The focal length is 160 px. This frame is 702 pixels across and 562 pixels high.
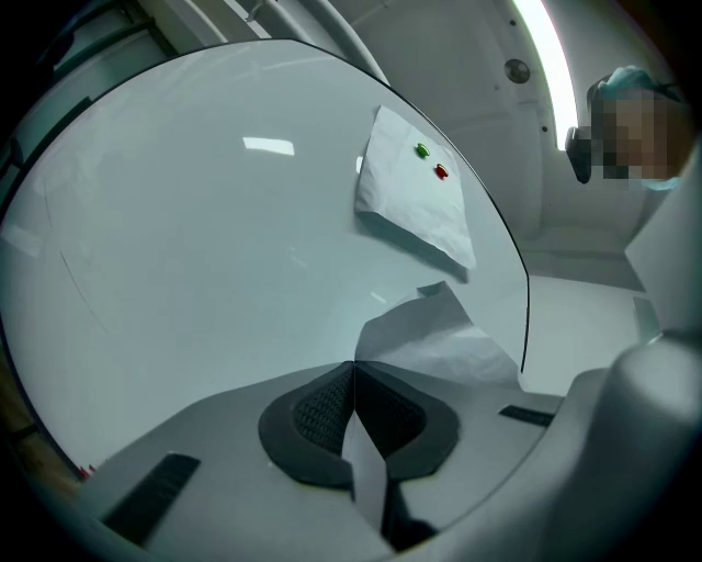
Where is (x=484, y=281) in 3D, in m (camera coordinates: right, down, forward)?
(0.234, 0.002, 0.250)

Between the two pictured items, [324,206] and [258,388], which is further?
[324,206]

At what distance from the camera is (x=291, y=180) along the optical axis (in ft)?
0.419

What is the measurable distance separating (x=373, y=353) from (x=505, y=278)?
0.395m

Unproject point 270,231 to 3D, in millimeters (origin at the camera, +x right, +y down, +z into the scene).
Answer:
(-62, -37, 114)

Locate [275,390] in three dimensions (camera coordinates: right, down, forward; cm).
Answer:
(-5.3, 7.6, 9.6)

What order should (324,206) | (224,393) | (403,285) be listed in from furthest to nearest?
(403,285) → (324,206) → (224,393)

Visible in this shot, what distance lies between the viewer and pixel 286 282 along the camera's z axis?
0.372ft

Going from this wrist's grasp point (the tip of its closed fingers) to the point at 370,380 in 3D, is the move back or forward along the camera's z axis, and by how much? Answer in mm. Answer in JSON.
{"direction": "back", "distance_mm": 24}

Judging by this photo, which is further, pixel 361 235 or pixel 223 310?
pixel 361 235

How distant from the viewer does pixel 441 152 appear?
28.2 cm

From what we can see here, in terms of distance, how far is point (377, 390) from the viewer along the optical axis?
0.079m

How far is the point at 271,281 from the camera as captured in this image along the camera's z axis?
0.109 m

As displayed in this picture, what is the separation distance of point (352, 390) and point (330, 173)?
18.6cm

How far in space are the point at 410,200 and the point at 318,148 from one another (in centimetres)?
11.9

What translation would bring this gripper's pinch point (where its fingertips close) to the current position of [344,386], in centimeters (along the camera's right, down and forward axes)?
(-1.3, 1.1, -2.1)

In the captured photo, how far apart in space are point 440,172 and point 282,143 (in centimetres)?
26.3

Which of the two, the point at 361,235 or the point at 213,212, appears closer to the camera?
the point at 213,212

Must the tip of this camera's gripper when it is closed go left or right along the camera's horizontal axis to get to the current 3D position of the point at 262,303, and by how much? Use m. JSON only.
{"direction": "left", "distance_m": 0.069}

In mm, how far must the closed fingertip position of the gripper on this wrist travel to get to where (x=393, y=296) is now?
64

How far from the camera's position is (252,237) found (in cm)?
10.8

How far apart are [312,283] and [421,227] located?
0.446 feet

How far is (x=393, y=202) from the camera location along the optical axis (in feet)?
0.530

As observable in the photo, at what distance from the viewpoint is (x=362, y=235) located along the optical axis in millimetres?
149

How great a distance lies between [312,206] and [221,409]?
18.6 cm

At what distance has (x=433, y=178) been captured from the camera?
0.233m

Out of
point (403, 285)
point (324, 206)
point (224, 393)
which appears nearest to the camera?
point (224, 393)
